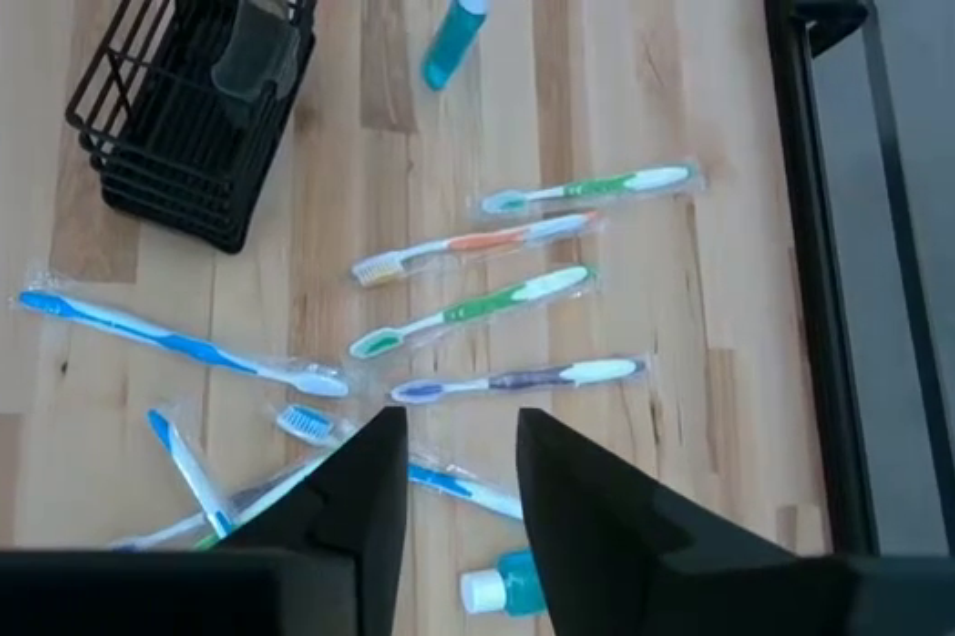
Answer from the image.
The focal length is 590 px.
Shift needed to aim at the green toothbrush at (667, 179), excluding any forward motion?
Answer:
0.187 meters right, 0.006 meters up.
